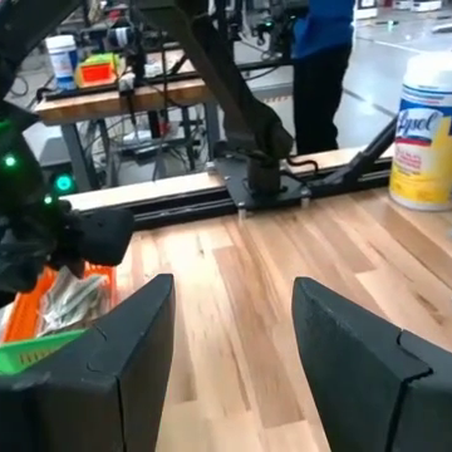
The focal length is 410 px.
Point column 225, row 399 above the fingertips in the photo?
Nope.
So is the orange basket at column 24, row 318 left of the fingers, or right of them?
Left.
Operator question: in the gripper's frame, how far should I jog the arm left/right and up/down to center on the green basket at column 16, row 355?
Left: 19.3 cm and down: 19.4 cm.
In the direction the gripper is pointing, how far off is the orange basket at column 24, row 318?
29.0 cm.
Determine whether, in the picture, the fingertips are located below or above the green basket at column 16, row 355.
Above.
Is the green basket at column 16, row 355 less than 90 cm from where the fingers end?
Yep.
